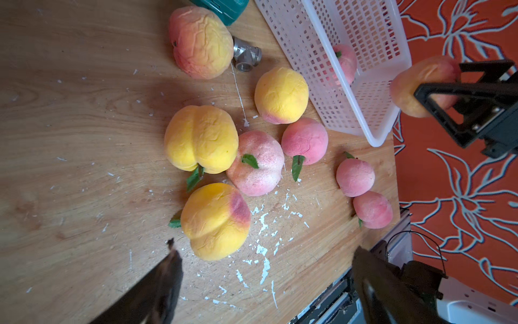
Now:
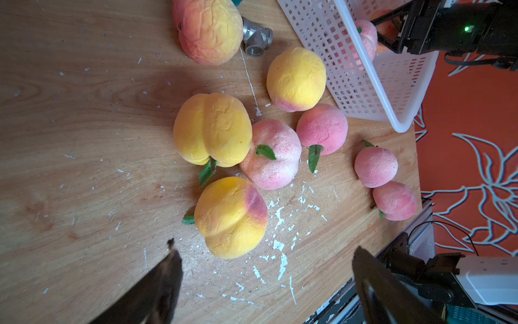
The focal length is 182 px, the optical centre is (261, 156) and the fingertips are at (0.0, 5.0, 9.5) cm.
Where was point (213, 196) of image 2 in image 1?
[199, 201]
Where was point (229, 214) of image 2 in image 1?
[213, 217]
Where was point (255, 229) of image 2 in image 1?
[237, 232]
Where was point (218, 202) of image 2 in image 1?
[204, 207]
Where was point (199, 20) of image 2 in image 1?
[193, 40]
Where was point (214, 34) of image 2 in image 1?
[207, 53]
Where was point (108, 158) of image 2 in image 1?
[99, 162]
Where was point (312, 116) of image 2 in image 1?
[296, 129]
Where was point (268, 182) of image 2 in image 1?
[252, 189]
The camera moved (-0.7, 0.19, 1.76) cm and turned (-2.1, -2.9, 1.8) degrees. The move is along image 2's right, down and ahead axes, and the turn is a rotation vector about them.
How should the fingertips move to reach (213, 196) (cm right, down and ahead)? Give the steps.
In image 1: (199, 201)
Lens distortion: small
Corrected for the turn = (199, 201) rotated by (2.1, 2.9, -1.8) degrees = (211, 195)
Parallax in x = 211 − 213 = -2 px, too small to triangulate
Depth ≈ 18.4 cm
Right of the camera ≈ -4.9 cm
Down from the camera ≈ 3.8 cm
Offset = (right, down, depth) − fingertips = (-4.9, 3.8, 18.4) − (0.0, 5.0, 9.5) = (-4.9, -1.2, 8.9) cm
Would the fingertips close on that exact spot? no
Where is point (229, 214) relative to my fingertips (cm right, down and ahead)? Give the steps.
In image 1: (213, 217)
Lens distortion: small
Corrected for the turn = (213, 217) rotated by (2.1, 2.9, -1.8) degrees = (225, 210)
Parallax in x = 225 − 229 = -4 px, too small to triangulate
Depth ≈ 17.3 cm
Right of the camera ≈ -3.1 cm
Down from the camera ≈ 5.1 cm
Offset = (right, down, depth) − fingertips = (-3.1, 5.1, 17.3) − (0.0, 5.0, 9.5) = (-3.1, 0.1, 7.8) cm
Would the fingertips close on that exact spot? no
